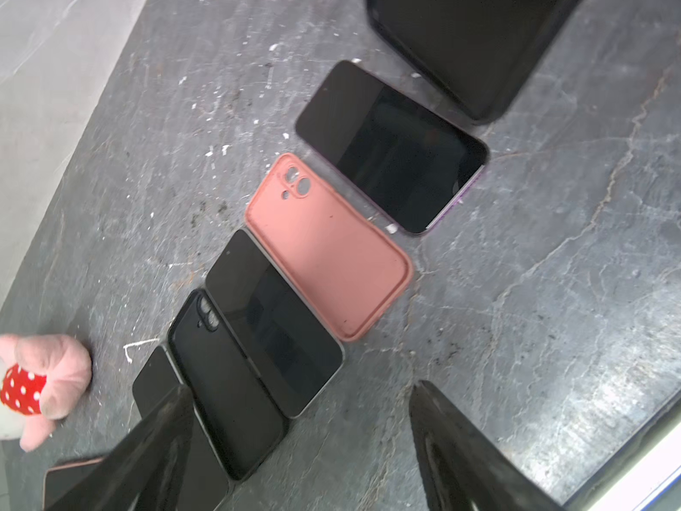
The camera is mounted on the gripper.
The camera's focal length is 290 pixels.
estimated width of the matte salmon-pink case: 77 millimeters.
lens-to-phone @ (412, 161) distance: 211 millimeters.
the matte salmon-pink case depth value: 221 millimeters.
